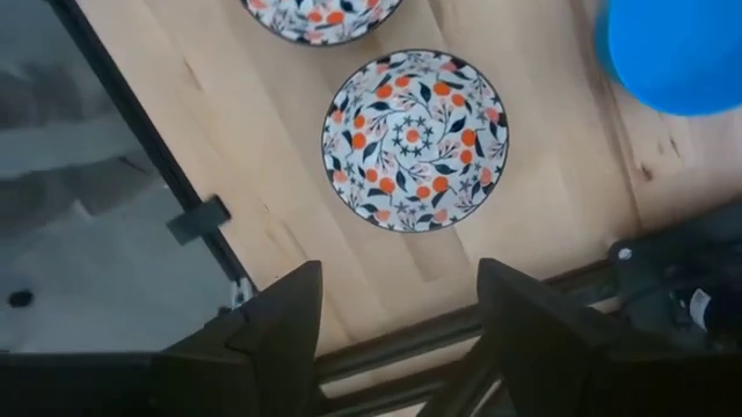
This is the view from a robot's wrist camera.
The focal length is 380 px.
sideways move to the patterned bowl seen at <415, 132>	Right by 26 mm
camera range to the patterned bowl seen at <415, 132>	286 mm
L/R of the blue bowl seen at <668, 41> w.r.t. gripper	Right
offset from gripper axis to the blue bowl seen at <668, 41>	Right by 194 mm / up by 76 mm
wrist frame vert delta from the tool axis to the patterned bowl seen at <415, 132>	Up by 11 mm
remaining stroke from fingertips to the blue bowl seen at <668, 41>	180 mm
